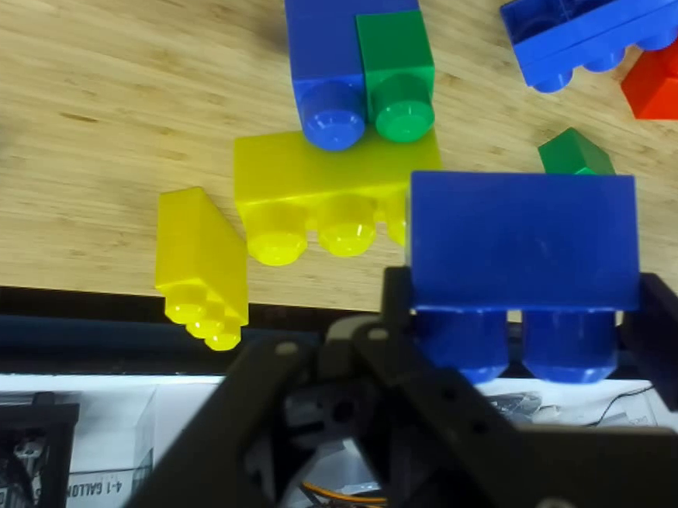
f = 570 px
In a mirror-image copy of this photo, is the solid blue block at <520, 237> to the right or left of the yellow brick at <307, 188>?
Left
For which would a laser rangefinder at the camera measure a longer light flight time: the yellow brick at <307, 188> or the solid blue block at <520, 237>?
The yellow brick
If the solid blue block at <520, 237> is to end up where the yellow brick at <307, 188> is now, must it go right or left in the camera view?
Left
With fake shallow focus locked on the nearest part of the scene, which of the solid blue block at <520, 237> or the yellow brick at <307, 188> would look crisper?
The solid blue block
